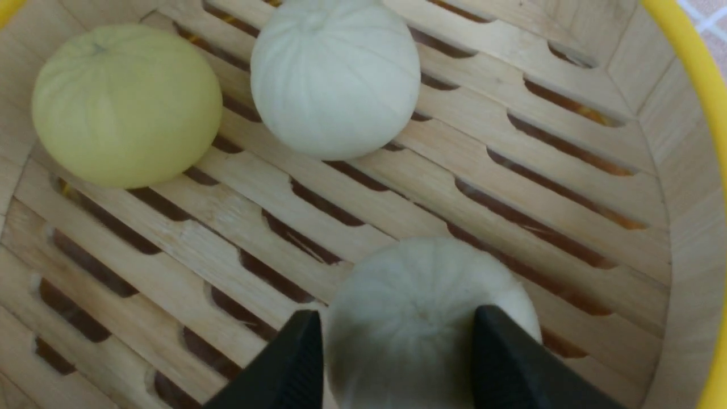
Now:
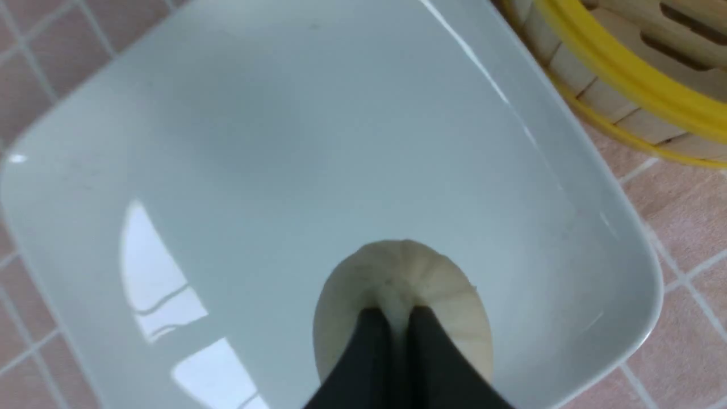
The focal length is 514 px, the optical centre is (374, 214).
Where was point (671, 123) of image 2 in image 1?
out of view
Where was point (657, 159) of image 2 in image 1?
out of view
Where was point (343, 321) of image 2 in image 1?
moved
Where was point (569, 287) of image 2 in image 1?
out of view
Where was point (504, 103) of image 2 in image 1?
out of view
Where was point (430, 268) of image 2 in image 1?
moved
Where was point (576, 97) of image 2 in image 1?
out of view
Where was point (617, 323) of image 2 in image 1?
out of view
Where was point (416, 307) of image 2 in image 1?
on the gripper
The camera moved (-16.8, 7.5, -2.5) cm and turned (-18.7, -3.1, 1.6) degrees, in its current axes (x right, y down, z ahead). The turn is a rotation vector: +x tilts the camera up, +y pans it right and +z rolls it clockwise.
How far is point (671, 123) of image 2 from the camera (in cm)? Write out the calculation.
Same point in image 1: out of view, so can't triangulate
Depth: about 18.1 cm
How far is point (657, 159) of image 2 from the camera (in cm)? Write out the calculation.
Same point in image 1: out of view, so can't triangulate
Depth: about 22.6 cm
